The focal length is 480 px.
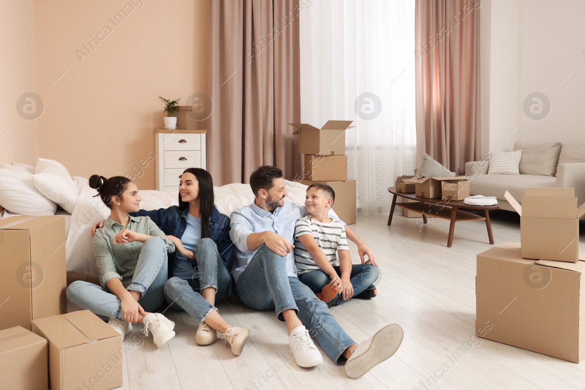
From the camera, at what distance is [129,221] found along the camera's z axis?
2090mm

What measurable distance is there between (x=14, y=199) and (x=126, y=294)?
82 cm

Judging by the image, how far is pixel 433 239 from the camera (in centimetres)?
381

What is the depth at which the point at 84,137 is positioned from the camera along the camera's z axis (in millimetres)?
4202

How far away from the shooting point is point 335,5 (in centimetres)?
486

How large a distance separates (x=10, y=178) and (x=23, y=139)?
132cm

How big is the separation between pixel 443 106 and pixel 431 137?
37 cm

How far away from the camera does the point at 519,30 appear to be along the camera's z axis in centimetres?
526

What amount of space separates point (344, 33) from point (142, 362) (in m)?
4.06

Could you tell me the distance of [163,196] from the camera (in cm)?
282

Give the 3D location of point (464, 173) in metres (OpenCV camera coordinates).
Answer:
(1.90, -0.24, 5.38)

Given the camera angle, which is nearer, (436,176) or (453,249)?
(453,249)

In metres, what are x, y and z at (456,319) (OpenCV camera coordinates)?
(0.71, 0.53, 2.09)

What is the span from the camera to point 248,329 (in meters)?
1.77

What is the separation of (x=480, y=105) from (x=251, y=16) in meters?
2.71

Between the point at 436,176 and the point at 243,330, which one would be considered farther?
the point at 436,176

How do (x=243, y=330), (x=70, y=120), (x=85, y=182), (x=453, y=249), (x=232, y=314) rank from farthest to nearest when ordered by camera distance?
(x=70, y=120) > (x=453, y=249) > (x=85, y=182) > (x=232, y=314) > (x=243, y=330)

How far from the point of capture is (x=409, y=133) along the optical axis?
207 inches

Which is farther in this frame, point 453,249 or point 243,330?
point 453,249

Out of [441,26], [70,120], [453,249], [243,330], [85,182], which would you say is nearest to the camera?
[243,330]

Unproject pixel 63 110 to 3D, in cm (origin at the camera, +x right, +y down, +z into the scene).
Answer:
(-198, -73, 413)

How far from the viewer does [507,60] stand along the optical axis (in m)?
5.28

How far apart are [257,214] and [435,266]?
1.39 m
